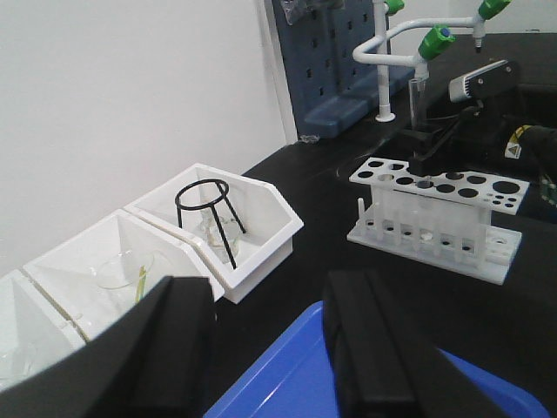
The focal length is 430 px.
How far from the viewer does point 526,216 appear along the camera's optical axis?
25.26 inches

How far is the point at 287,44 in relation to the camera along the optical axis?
35.67 inches

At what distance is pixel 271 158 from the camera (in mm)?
973

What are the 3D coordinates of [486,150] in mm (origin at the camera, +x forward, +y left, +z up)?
(488, -242, 46)

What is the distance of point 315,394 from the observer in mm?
465

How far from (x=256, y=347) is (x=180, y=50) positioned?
0.52 metres

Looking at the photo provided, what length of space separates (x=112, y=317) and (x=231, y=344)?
0.626ft

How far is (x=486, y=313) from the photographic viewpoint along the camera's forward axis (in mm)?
514

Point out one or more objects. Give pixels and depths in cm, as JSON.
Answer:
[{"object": "white holed rack", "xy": [443, 187], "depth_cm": 57.9}]

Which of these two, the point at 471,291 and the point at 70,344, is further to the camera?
the point at 471,291

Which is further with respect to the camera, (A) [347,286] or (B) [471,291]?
(B) [471,291]

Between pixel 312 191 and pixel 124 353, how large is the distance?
2.458 feet

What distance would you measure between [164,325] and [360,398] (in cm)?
4.3

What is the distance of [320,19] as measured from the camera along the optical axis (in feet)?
3.16

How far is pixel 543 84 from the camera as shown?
100.5 cm

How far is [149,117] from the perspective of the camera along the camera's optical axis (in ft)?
2.45

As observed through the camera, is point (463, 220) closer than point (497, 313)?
No

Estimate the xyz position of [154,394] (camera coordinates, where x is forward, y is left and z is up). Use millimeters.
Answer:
(78, 21, -37)
